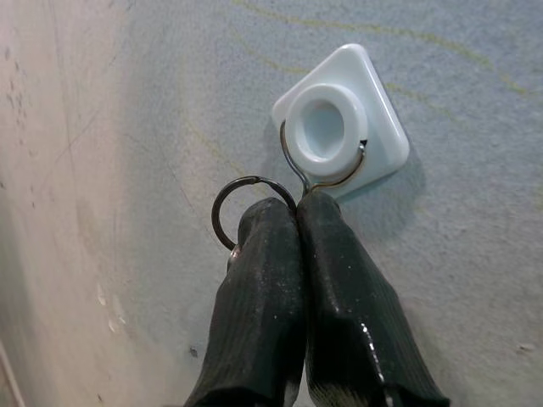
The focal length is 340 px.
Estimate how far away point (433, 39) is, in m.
0.090
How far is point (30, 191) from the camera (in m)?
0.430
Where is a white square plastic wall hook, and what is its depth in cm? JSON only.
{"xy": [338, 108], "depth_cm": 10.3}
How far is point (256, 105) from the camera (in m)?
0.133
